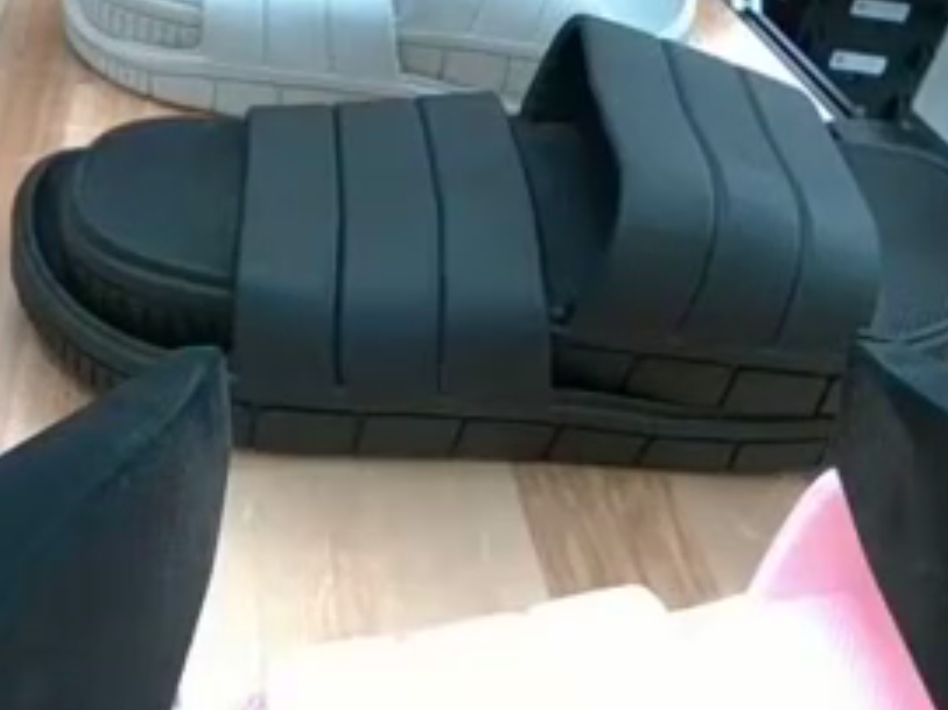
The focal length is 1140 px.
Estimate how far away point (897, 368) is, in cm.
9.5
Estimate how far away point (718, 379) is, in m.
0.30
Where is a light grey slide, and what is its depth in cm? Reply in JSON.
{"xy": [250, 12], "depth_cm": 42.9}
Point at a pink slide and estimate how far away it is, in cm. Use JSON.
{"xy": [592, 701], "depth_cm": 18.3}
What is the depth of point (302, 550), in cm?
27.3
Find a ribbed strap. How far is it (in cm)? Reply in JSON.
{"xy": [390, 306], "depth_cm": 28.4}
